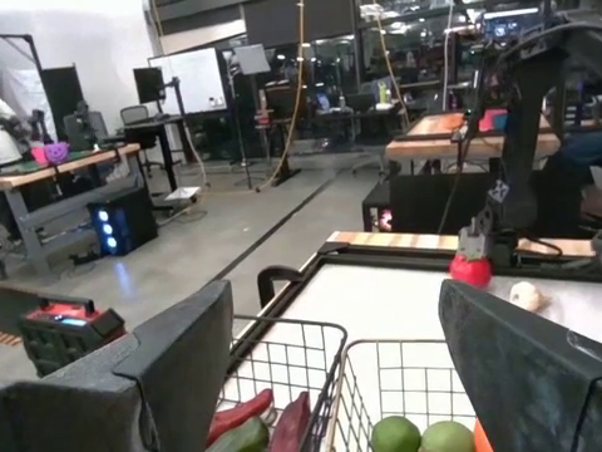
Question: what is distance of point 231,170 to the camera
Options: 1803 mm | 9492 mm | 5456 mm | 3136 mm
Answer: 5456 mm

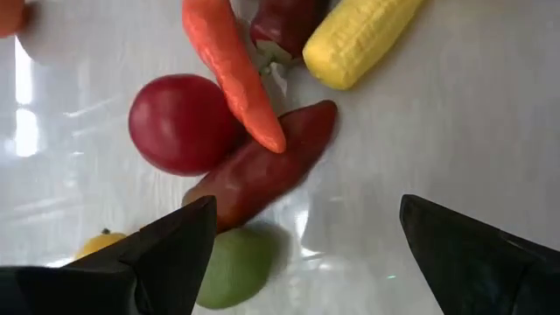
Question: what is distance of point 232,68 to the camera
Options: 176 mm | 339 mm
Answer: 176 mm

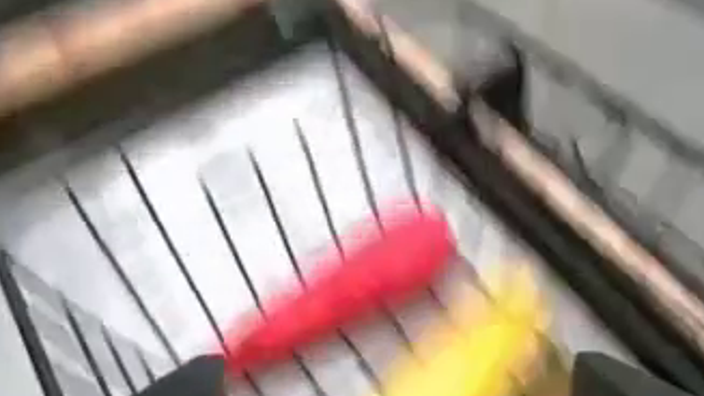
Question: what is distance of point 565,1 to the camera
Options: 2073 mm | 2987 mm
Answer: 2073 mm

